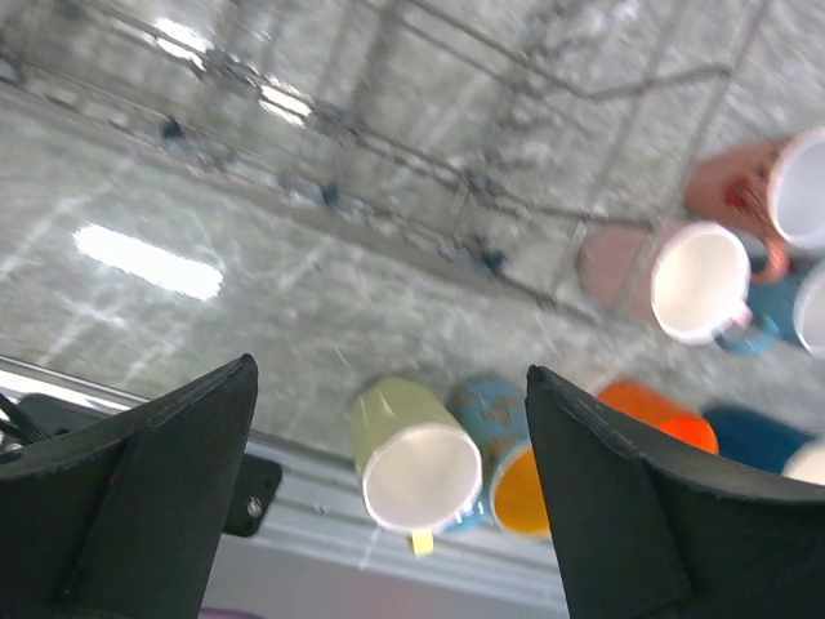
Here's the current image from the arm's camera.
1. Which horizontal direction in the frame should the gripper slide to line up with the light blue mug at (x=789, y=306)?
right
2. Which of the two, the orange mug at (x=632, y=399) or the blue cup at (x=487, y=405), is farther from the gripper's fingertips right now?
orange mug
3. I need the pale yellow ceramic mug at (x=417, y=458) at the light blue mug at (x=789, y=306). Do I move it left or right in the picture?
right
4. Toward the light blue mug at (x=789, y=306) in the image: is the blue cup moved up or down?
up
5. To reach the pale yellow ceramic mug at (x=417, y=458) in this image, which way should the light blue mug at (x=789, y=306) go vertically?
down
